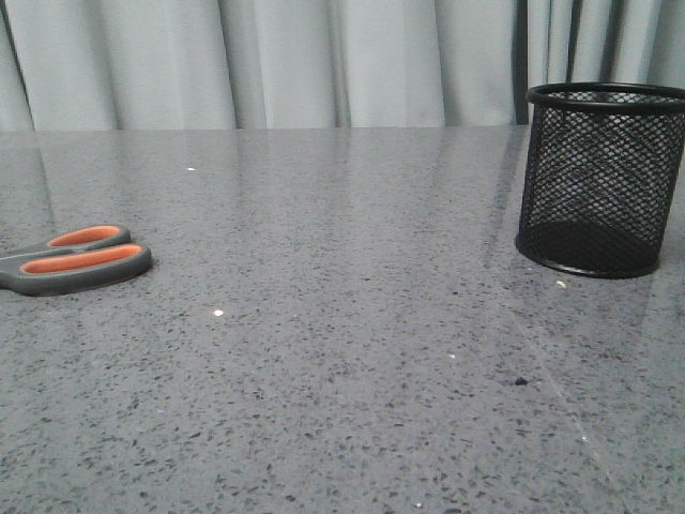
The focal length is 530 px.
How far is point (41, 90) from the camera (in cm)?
67.9
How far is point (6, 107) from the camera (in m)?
0.693
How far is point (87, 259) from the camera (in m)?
0.311
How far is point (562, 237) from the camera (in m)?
0.299
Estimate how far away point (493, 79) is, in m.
0.719
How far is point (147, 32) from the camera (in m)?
0.702
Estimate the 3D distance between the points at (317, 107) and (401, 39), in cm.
13.7
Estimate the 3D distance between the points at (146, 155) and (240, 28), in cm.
22.4
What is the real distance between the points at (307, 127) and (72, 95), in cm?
30.8
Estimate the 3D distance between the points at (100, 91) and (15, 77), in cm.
10.5
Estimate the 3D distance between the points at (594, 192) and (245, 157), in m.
0.569
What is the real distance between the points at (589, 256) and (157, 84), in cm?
62.8
